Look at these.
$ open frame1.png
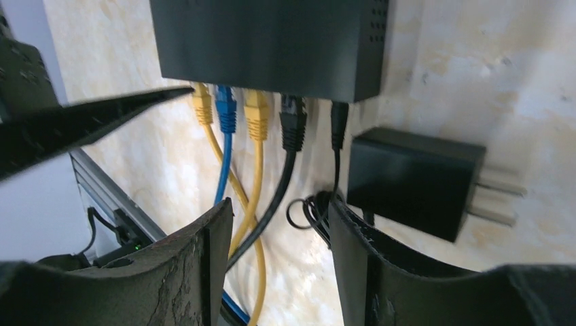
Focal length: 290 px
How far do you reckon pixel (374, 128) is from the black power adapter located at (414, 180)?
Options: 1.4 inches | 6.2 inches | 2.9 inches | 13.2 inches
1.4 inches
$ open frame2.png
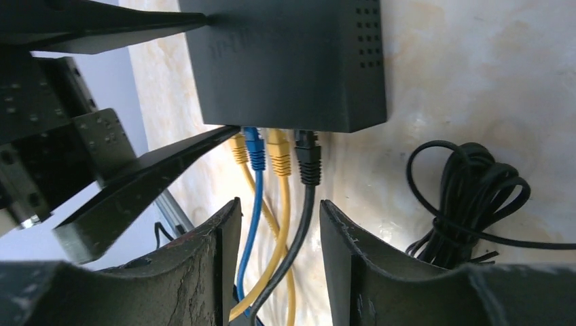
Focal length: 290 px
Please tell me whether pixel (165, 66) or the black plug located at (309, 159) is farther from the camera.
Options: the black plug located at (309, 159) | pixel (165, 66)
pixel (165, 66)
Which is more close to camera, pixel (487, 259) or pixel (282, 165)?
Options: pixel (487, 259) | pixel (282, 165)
pixel (487, 259)
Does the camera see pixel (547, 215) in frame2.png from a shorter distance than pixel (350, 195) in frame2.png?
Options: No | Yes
Yes
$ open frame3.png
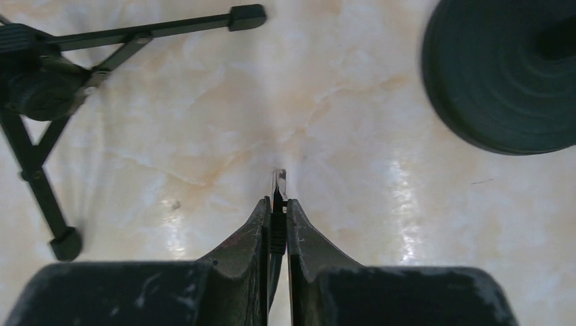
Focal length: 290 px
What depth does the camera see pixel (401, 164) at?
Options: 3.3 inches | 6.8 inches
6.8 inches
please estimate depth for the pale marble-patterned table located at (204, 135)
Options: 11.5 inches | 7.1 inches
7.1 inches
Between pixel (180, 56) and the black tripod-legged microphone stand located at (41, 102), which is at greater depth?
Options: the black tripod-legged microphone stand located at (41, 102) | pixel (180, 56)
pixel (180, 56)
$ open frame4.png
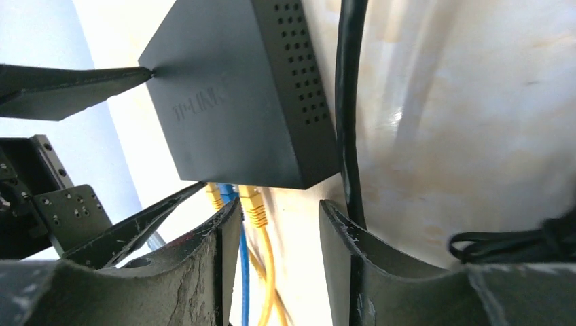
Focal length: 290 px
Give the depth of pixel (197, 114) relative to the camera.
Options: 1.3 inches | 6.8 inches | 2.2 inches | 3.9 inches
6.8 inches
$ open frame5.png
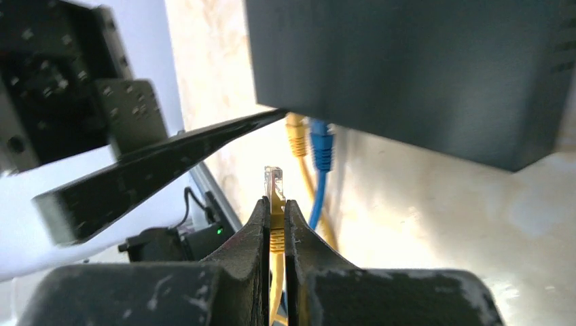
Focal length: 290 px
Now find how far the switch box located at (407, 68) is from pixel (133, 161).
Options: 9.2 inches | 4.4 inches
4.4 inches
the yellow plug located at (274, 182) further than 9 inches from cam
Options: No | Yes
No
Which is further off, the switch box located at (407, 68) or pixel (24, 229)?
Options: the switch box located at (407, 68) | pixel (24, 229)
pixel (24, 229)
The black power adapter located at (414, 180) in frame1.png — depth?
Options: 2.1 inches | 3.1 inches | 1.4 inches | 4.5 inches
4.5 inches
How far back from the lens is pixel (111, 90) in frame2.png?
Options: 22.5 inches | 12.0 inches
22.5 inches
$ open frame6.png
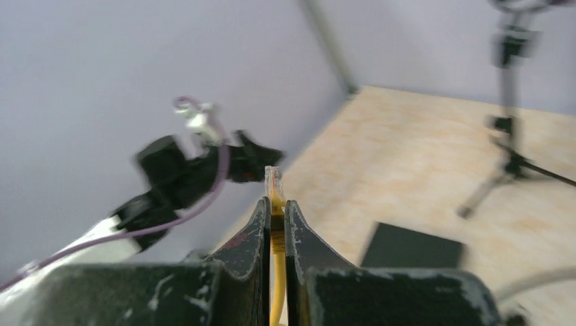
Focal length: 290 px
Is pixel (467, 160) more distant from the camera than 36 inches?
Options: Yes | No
No
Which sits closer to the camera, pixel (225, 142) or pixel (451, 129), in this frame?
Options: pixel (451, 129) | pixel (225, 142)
pixel (225, 142)
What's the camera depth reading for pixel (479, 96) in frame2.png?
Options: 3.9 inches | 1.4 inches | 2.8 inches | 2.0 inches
3.9 inches
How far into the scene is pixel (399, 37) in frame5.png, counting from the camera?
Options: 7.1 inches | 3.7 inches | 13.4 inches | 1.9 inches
3.7 inches
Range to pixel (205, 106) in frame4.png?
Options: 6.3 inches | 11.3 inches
6.3 inches
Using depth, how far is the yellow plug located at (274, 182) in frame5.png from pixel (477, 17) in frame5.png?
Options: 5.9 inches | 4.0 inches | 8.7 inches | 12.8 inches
4.0 inches
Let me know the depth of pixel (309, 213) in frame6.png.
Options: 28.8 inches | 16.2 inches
28.8 inches
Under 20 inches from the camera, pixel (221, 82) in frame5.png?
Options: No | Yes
Yes
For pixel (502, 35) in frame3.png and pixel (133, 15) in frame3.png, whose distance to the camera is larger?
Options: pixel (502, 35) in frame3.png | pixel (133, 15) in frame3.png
pixel (133, 15) in frame3.png
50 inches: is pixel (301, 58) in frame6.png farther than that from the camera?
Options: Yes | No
No
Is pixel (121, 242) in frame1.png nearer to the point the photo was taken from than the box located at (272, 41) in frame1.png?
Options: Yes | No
No
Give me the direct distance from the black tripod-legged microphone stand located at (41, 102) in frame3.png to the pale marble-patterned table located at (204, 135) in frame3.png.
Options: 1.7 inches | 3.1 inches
3.1 inches
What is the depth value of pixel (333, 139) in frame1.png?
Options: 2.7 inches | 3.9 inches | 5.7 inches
5.7 inches
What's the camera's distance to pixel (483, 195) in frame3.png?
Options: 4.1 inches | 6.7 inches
6.7 inches
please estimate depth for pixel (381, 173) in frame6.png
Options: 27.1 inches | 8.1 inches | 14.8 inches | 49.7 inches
27.1 inches
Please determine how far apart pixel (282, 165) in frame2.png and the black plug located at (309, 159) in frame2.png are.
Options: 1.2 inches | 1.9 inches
1.2 inches
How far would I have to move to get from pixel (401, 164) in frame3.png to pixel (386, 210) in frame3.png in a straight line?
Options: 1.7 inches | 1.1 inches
1.1 inches
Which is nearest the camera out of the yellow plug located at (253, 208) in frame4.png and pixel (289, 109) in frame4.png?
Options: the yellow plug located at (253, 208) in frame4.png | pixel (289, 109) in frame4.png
pixel (289, 109) in frame4.png
